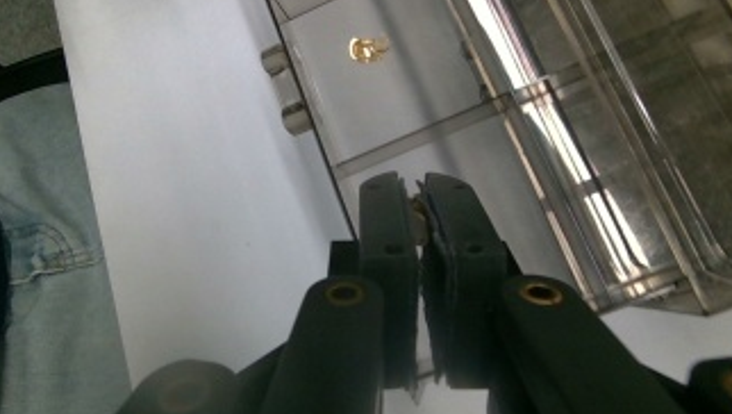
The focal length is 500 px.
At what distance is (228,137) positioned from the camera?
268 mm

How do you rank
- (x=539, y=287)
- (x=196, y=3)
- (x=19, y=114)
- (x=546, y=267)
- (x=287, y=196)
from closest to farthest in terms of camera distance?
1. (x=539, y=287)
2. (x=546, y=267)
3. (x=287, y=196)
4. (x=196, y=3)
5. (x=19, y=114)

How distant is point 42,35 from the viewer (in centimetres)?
103.4

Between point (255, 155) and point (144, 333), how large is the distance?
108mm

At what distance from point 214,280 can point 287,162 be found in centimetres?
7.2

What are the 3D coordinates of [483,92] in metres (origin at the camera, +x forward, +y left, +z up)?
(0.252, -0.060, 0.059)

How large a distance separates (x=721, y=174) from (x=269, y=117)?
0.203 meters

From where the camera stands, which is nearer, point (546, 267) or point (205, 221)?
point (546, 267)

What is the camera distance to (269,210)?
0.848ft

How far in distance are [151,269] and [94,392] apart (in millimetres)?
125

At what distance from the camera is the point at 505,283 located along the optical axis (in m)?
0.075

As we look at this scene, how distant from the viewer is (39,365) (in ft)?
1.074

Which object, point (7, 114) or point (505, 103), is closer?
point (505, 103)

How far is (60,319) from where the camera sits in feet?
1.101

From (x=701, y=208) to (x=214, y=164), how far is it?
219 mm

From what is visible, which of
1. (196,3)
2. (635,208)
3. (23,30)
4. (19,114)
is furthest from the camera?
(23,30)

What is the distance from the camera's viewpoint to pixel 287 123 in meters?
0.179

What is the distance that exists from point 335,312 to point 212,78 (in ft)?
0.781

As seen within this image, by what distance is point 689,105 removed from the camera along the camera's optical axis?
0.142 meters

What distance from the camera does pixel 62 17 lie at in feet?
0.967

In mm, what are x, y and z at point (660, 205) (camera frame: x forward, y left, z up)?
(142, -85, 0)

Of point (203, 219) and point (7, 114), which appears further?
point (7, 114)

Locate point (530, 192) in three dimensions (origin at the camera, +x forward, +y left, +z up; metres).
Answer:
(0.241, -0.081, 0.007)
